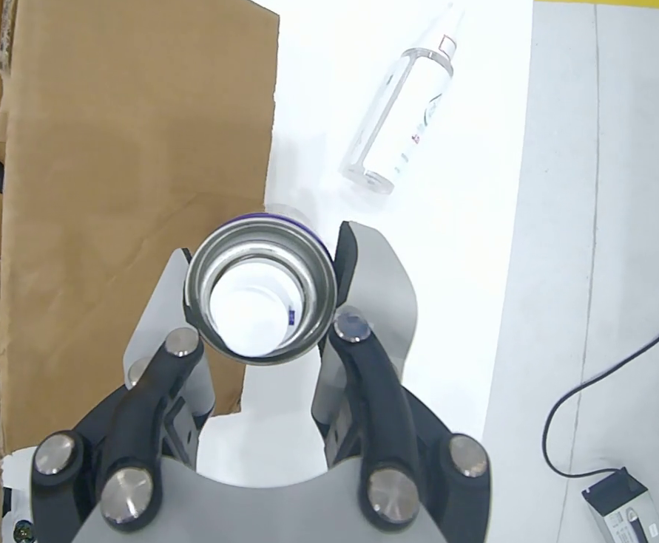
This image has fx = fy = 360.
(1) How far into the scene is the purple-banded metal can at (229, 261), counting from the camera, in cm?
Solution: approx. 9.5 cm
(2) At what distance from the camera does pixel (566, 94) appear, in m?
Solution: approx. 0.845 m
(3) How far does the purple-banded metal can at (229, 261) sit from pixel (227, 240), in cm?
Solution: approx. 0.7 cm
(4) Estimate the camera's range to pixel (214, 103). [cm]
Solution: approx. 17.7 cm
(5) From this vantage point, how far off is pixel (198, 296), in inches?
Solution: approx. 3.7 in
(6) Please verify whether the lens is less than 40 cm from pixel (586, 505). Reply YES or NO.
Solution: NO
